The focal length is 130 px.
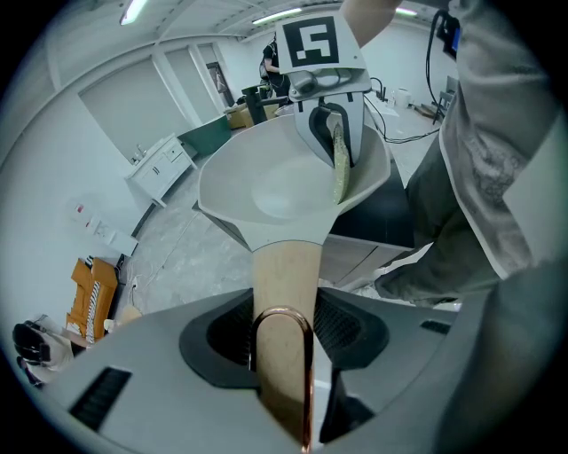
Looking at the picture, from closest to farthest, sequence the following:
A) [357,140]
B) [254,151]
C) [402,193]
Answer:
[357,140] → [402,193] → [254,151]

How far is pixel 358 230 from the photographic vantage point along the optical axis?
0.656ft

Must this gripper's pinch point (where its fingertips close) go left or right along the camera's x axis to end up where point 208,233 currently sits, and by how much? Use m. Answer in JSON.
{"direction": "left", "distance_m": 0.802}

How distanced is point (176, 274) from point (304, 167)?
1.587 m

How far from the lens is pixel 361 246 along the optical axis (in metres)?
0.204

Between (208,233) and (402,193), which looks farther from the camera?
(208,233)

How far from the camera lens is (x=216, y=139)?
2.359m

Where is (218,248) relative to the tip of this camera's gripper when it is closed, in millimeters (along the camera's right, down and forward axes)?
(-616, 181, 1100)

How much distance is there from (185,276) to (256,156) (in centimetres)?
138.8

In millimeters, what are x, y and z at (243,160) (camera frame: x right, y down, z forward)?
(-89, -149, 290)

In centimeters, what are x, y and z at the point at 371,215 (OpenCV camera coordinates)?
(15.4, -1.5, 20.5)

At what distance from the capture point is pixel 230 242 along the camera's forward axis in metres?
1.218

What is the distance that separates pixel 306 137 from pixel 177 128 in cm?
351.6

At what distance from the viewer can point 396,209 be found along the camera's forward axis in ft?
0.647

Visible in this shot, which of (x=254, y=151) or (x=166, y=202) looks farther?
(x=166, y=202)

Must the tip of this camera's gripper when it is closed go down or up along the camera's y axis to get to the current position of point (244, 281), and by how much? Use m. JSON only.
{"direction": "down", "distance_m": 0.405}

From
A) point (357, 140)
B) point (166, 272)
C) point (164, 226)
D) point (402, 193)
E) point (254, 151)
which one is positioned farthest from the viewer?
point (164, 226)

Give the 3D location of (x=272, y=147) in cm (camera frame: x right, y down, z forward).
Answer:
(-2.4, -19.1, 30.3)

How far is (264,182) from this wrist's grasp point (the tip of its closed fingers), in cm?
24.4

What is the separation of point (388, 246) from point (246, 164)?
33.0 cm

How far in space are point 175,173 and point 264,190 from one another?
8.494 feet

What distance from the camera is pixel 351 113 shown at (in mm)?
129

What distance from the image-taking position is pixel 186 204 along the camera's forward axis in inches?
67.59

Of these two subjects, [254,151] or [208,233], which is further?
[208,233]

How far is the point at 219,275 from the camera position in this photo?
3.497 ft

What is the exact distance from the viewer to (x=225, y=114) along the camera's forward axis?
2.323 metres
